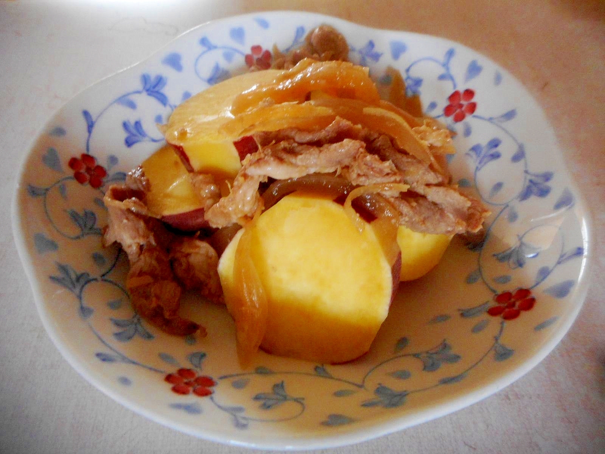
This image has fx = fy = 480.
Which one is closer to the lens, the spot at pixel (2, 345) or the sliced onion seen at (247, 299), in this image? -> The sliced onion seen at (247, 299)
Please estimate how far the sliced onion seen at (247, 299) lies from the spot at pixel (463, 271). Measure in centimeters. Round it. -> 7 centimeters
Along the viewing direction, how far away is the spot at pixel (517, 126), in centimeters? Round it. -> 16 centimeters
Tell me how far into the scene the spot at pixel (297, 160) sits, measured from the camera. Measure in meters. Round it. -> 0.13 meters
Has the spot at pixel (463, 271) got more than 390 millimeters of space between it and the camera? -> No
